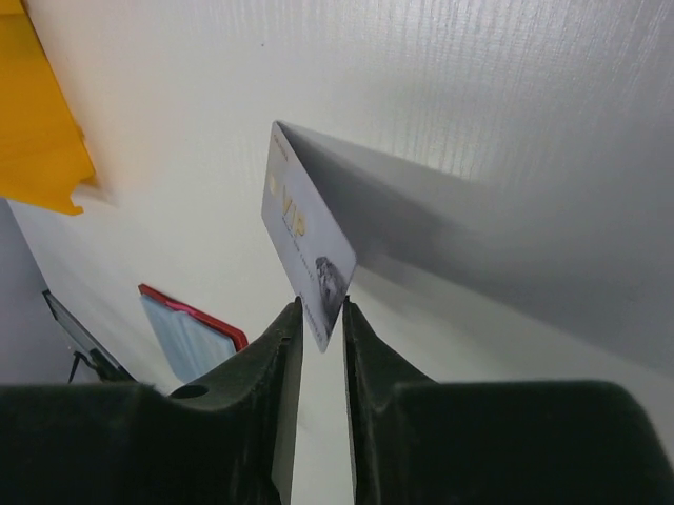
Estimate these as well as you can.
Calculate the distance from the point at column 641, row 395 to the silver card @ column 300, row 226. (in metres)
0.125
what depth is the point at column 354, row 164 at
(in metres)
0.158
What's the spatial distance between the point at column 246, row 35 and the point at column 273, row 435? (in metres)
0.152
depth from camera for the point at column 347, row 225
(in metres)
0.175
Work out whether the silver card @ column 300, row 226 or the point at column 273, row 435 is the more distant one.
silver card @ column 300, row 226
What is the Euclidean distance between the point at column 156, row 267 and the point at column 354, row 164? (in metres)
0.246
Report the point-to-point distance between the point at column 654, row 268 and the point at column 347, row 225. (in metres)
0.106
